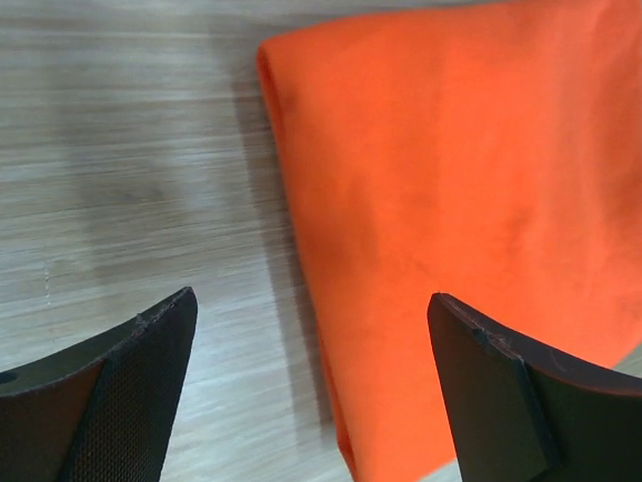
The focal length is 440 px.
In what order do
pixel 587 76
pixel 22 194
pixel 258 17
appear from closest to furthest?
pixel 22 194 → pixel 258 17 → pixel 587 76

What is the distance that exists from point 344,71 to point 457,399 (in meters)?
0.114

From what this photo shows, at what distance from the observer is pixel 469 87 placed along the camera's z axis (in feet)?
0.583

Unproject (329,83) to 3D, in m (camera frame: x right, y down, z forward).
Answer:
(0.003, -0.055, 0.153)

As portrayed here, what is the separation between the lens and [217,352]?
18.4 cm

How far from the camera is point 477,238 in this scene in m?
0.198

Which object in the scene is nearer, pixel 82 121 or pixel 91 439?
pixel 91 439

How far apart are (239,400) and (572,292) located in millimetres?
184

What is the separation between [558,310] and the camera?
0.233 meters

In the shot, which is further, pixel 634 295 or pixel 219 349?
pixel 634 295

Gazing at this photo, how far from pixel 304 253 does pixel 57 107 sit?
9.8cm

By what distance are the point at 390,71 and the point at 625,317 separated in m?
0.211

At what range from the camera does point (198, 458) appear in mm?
191

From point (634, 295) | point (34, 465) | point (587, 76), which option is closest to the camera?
point (34, 465)

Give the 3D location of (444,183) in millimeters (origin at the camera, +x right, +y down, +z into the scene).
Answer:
(52, -24, 183)

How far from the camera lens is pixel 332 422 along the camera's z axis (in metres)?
0.221

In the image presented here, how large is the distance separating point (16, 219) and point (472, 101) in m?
0.175

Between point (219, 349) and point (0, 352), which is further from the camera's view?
point (219, 349)

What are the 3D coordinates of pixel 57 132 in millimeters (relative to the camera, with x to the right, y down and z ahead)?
(-86, -36, 143)

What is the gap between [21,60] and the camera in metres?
0.135

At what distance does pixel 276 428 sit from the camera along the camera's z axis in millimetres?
206

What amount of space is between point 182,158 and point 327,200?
5.6 cm

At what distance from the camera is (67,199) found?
148 mm
